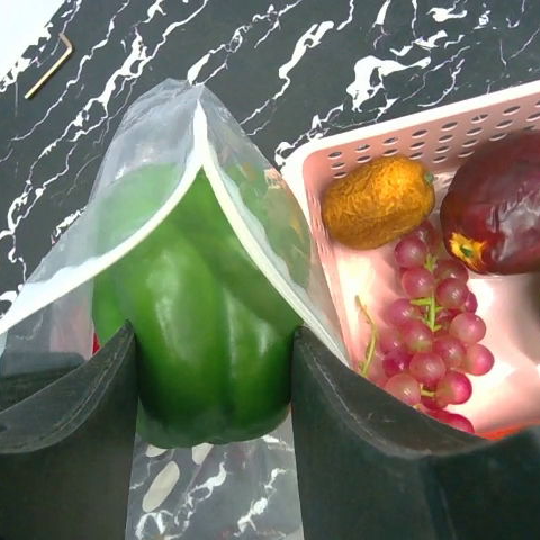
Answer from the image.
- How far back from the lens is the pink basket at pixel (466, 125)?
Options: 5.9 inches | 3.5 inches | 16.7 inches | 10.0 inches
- 10.0 inches
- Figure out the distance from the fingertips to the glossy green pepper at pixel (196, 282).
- 1.1 inches.
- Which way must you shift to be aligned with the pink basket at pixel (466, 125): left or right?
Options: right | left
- right
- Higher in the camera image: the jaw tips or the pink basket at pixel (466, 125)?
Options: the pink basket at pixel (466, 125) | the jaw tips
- the pink basket at pixel (466, 125)
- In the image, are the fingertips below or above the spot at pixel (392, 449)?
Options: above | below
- above
